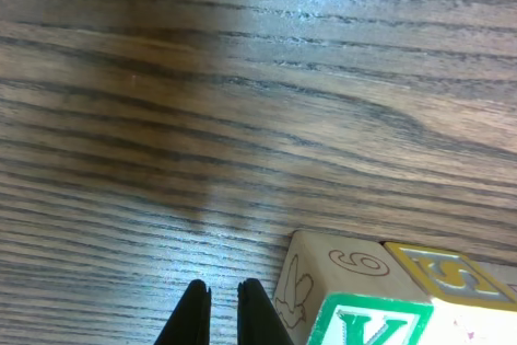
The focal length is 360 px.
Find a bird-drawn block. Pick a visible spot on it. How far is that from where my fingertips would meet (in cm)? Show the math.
Where the fingertips would meet: at (215, 298), depth ≈ 9.5 cm
Bird-drawn block: at (354, 309), depth ≈ 8.5 cm
Forward = object depth - fingertip depth = 8.5 - 9.5 = -1.0 cm
Right of the fingertips ≈ 3.4 cm
Down from the fingertips ≈ -0.1 cm
Total distance = sqrt(forward^2 + right^2 + down^2) = sqrt((-1.0)^2 + 3.4^2 + (-0.1)^2) = 3.5 cm
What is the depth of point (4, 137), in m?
0.098
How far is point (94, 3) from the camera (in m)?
0.088
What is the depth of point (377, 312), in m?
0.086
